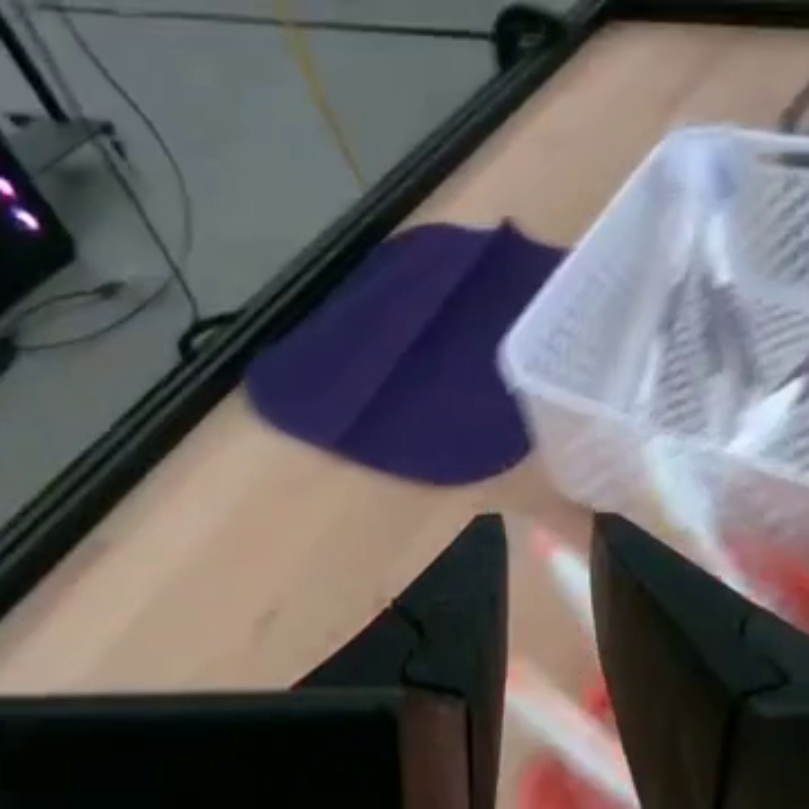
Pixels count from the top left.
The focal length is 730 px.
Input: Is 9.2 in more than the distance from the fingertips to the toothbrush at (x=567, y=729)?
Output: yep
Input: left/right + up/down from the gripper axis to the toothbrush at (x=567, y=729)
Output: 0.6 in right, 4.0 in down
